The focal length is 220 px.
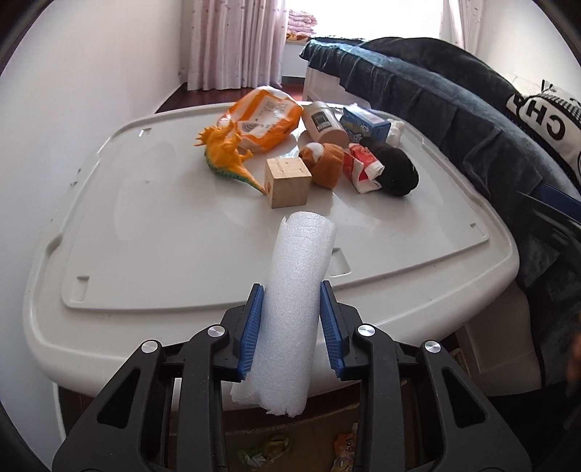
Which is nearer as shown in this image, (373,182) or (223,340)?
(223,340)

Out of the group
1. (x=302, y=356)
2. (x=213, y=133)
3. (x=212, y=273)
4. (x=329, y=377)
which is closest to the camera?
(x=302, y=356)

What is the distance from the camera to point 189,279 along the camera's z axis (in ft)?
0.492

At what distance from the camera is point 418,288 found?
16.5 cm

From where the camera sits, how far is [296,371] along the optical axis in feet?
0.292

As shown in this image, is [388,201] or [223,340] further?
[388,201]

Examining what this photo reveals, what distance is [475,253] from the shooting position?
0.658ft

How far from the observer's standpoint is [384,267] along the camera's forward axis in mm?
176

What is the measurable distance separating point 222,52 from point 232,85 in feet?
1.088

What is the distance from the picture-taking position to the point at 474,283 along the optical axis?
17.0 cm

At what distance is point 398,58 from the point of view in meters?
0.528

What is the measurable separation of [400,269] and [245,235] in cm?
13.4

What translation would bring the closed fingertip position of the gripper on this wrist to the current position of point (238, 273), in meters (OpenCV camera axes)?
(-0.040, -0.007, 0.028)

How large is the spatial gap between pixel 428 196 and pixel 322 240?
0.213 meters

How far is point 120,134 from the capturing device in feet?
0.932

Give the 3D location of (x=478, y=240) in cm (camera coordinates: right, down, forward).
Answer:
(23.7, 0.6, 21.3)

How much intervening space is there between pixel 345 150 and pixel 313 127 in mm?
54

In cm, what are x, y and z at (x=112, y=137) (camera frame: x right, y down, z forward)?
(-32.3, -17.6, 27.3)

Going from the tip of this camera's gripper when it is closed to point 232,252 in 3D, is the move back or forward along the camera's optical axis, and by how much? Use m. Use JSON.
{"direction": "forward", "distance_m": 0.040}

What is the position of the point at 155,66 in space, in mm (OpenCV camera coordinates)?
(-801, -989, 831)

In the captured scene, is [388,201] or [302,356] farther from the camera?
[388,201]

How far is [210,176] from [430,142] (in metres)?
0.427

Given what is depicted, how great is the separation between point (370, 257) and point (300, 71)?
2.144m

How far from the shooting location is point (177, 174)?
22.5 cm

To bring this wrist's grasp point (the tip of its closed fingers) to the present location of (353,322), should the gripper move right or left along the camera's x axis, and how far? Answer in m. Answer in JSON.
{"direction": "right", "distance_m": 0.025}

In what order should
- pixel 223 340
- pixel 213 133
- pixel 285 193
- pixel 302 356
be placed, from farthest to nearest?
1. pixel 213 133
2. pixel 285 193
3. pixel 302 356
4. pixel 223 340

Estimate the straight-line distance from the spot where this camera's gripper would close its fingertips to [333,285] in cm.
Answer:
4.1
